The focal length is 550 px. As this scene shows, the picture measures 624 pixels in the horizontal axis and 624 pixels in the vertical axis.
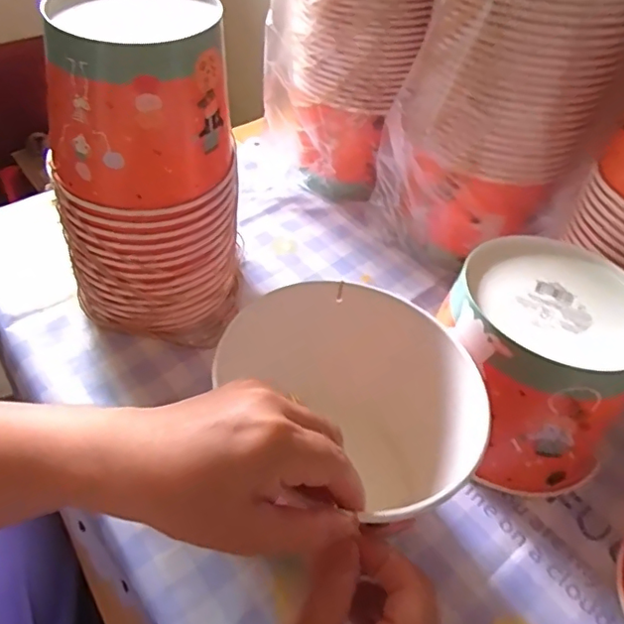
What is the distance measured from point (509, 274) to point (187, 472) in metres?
0.300

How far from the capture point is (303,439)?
0.861ft

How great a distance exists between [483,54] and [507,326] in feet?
0.734

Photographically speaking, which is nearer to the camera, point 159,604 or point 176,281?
point 159,604

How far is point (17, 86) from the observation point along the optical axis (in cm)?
93.1

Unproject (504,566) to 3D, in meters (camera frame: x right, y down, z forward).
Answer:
(0.129, 0.172, 0.431)

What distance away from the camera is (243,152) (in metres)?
0.756

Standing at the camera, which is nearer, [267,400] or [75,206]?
[267,400]

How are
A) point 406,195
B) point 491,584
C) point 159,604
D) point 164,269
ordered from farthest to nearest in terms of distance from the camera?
point 406,195, point 164,269, point 491,584, point 159,604

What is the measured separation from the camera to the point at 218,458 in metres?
0.254

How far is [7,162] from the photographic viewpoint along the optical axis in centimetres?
103.5

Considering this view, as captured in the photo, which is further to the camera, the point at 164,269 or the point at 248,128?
the point at 248,128

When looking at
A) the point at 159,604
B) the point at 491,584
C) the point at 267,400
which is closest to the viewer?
the point at 267,400

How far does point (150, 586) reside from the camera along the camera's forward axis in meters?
0.382

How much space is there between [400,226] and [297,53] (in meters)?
0.229

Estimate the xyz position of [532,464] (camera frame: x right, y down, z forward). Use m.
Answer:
(0.156, 0.107, 0.447)

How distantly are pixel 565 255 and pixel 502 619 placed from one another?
0.261m

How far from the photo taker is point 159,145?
385 mm

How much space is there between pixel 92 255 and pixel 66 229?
32 mm

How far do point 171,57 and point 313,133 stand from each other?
0.301 m

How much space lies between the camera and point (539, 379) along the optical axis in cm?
39.7

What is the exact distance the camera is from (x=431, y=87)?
0.503 meters

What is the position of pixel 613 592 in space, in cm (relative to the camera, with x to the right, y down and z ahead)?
(19.8, 18.4, 43.1)
